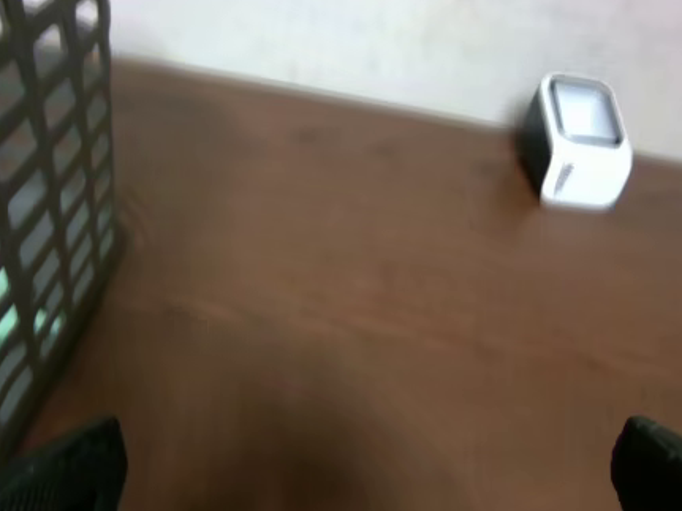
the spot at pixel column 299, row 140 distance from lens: 531 mm
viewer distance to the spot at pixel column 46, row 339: 264 mm
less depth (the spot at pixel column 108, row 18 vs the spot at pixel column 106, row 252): the spot at pixel column 108, row 18
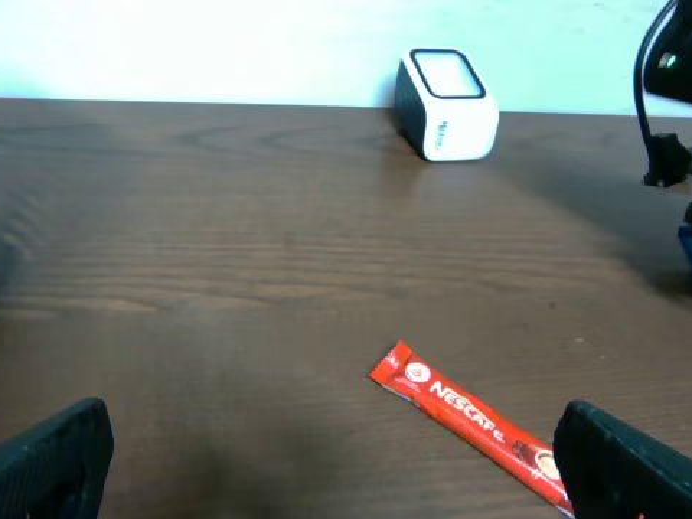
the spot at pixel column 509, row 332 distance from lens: 335 mm
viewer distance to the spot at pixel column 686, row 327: 361 mm
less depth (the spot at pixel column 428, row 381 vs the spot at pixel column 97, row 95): the spot at pixel column 428, row 381
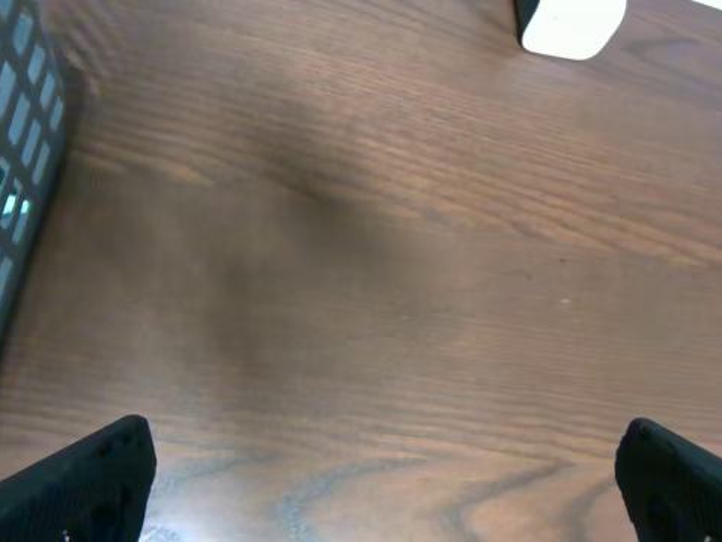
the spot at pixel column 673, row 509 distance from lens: 76 mm
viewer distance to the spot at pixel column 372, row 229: 380 mm
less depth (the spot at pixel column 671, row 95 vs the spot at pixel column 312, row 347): the spot at pixel column 312, row 347
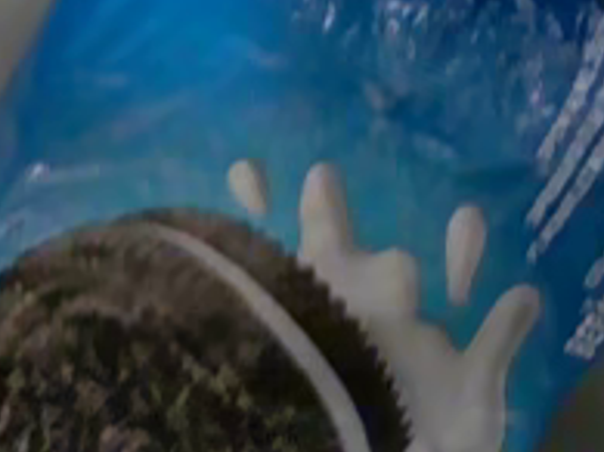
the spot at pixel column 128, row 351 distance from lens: 77 mm
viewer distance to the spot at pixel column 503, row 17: 75 mm
